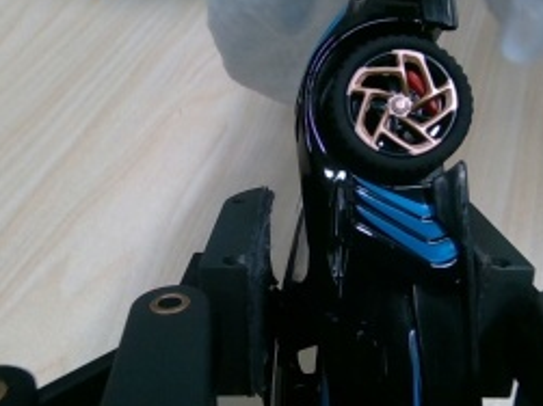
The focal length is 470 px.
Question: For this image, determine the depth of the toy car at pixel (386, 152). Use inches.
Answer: The toy car at pixel (386, 152) sits about 3.0in away.

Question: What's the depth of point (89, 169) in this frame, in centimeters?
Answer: Somewhere near 20.5cm.

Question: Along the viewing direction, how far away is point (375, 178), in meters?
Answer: Roughly 0.078m from the viewpoint.

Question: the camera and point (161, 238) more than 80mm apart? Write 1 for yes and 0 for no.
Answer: 1

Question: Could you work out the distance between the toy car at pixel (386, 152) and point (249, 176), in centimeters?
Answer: Approximately 12.5cm.

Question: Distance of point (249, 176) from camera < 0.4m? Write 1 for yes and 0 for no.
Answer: 1

